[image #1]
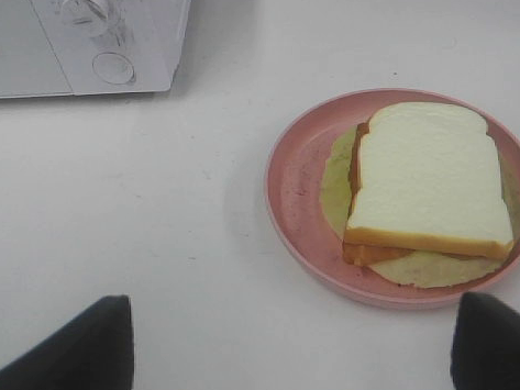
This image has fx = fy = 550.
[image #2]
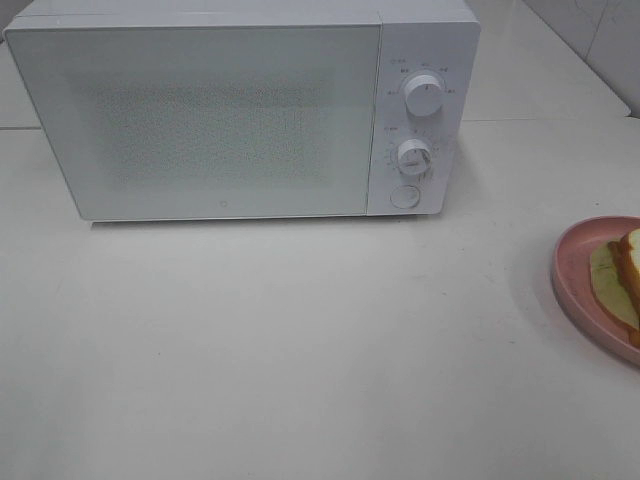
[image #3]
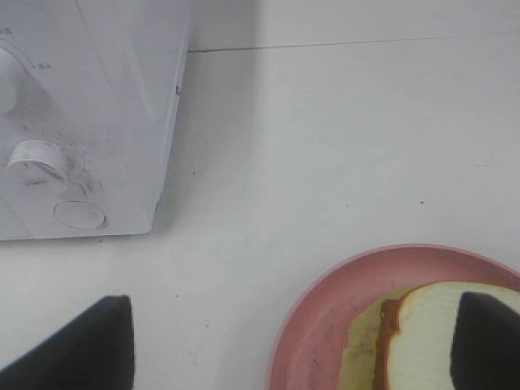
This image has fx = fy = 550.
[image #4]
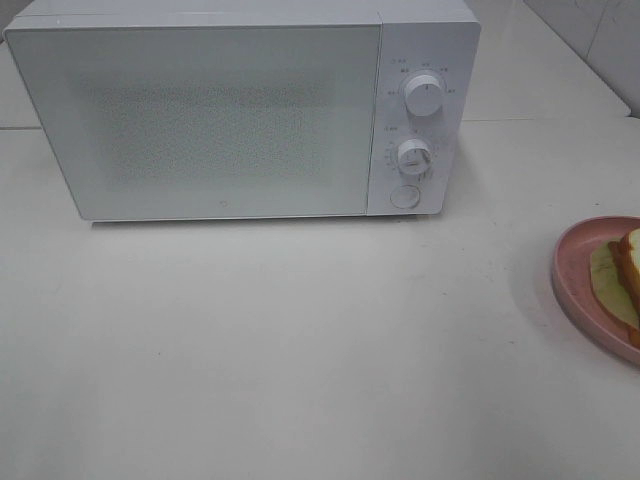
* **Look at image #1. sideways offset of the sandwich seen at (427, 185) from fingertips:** right by 10.1cm
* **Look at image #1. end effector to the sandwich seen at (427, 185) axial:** 26.1cm
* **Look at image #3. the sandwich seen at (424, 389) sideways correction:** right by 7.7cm
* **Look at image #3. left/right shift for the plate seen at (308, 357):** right by 1.5cm
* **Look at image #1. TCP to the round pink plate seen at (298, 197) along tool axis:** 31.2cm
